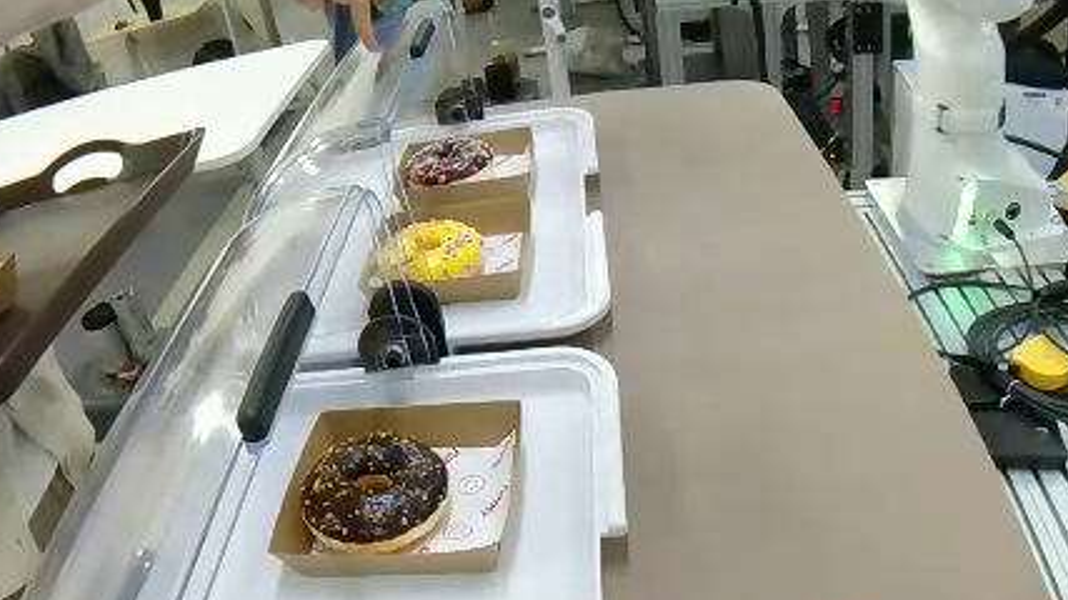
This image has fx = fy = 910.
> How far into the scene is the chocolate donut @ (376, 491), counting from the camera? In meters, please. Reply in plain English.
Seen from the camera, the chocolate donut @ (376, 491) lies at a depth of 0.554 m.
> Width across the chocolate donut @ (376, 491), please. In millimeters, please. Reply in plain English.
The real width of the chocolate donut @ (376, 491) is roughly 90 mm.
